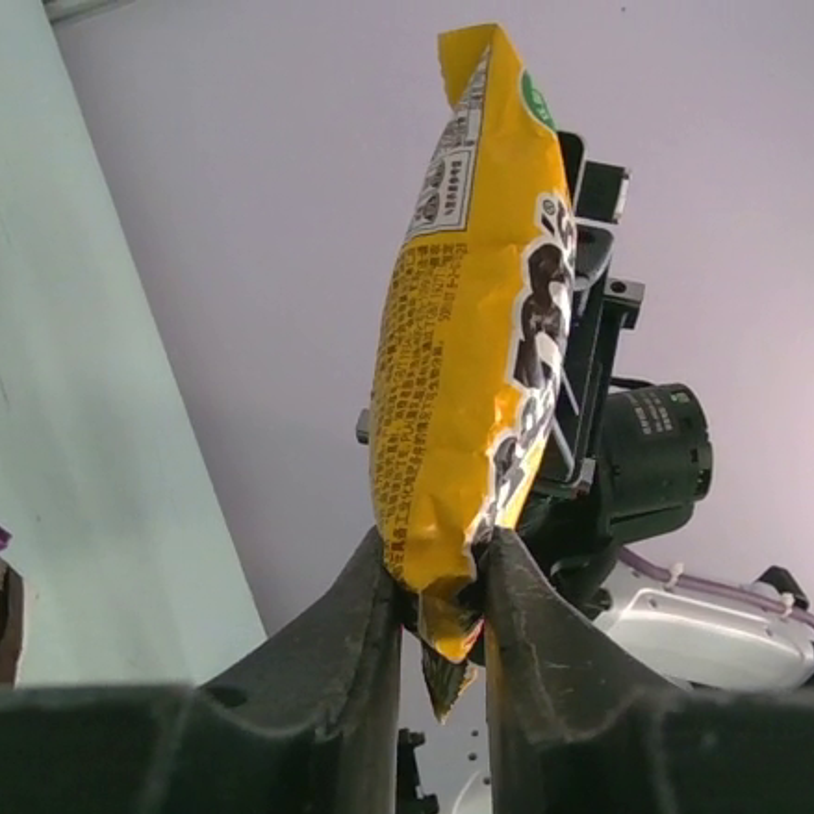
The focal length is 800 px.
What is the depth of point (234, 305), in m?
0.84
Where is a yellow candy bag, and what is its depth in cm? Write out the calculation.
Pixel: (473, 338)
Endpoints: (376, 356), (557, 385)
Size in pixels = sqrt((557 - 376)**2 + (385 - 356)**2) = 183 px
Real size ~ 3.2 cm
Distance from the camera = focal length * real size / size in pixels = 800 * 3.2 / 183 = 14.0 cm
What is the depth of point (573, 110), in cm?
82.9
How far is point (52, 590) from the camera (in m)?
0.46
